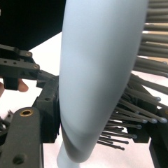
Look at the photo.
> Quick one: the surface at <5, 50> nearer the lens than the surface at <152, 78>? Answer yes or no.
yes
> At what distance from the camera does the surface at <49, 127> appear?
The depth is 7.7 cm.
> The surface at <164, 80> is how far from the camera?
27.4 cm.
